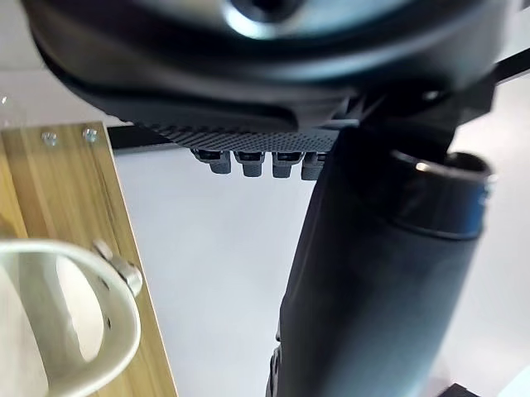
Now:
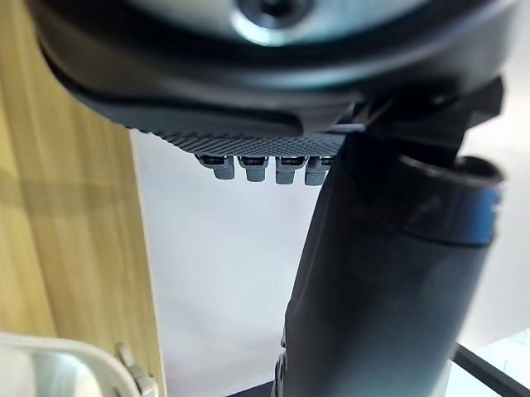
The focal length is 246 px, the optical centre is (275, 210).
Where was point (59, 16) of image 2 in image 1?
on the gripper
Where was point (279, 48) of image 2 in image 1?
moved
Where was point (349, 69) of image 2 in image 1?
moved
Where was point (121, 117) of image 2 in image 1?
on the gripper
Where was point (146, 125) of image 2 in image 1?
on the gripper
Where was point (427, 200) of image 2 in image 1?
on the gripper
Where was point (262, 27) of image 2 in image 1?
moved
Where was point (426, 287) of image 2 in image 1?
moved
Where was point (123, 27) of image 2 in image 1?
on the gripper
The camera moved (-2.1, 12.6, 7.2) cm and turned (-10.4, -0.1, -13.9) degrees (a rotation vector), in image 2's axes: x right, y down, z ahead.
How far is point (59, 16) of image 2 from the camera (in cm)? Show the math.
In image 1: it moves with the camera, so can't triangulate
Estimated depth ≈ 3.8 cm
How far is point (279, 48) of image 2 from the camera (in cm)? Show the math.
In image 1: it moved, so can't triangulate
Estimated depth ≈ 4.2 cm
